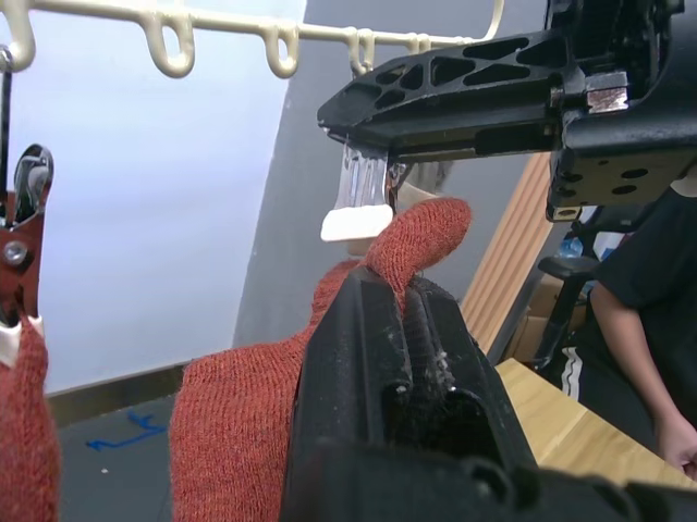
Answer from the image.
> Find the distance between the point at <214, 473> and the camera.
That's 79 mm.
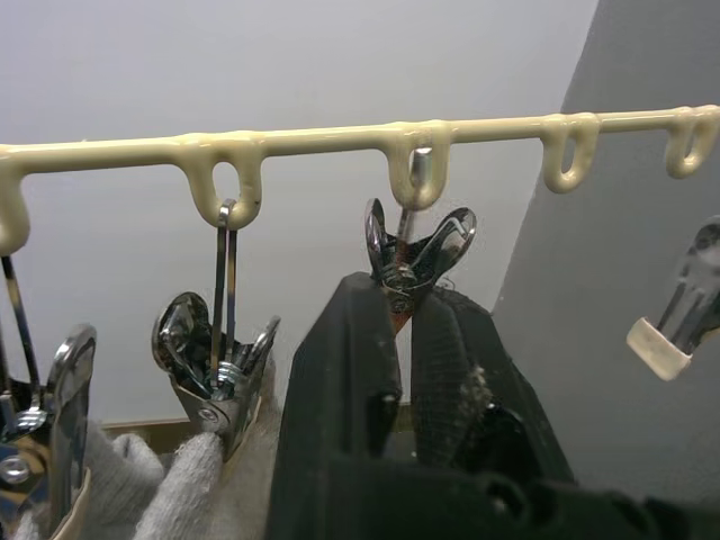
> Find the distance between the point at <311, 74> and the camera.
That's 727 mm.
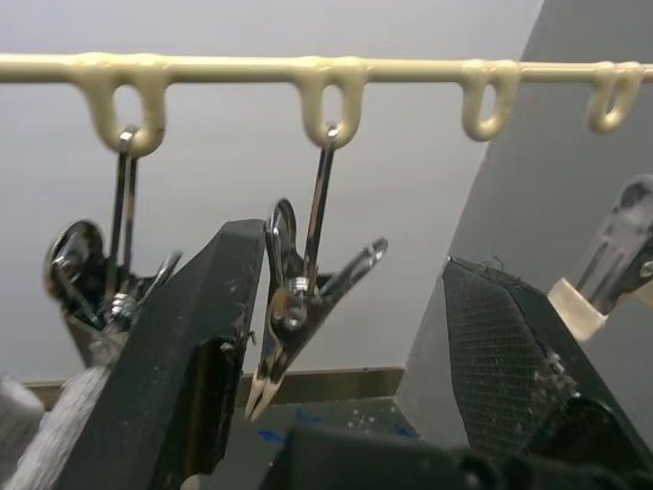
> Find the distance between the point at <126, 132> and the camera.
That's 126 mm.
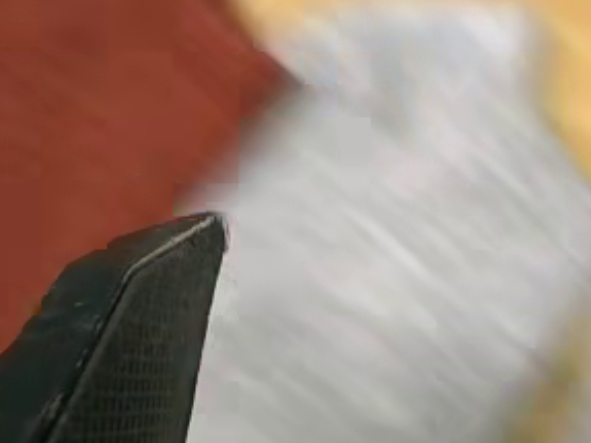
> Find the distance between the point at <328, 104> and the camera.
That's 199 mm.
